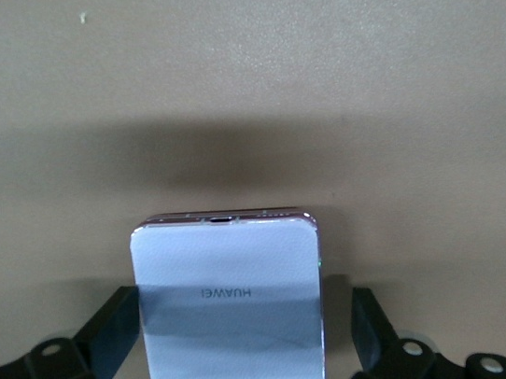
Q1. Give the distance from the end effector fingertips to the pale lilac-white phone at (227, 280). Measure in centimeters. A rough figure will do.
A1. It's 3 cm.

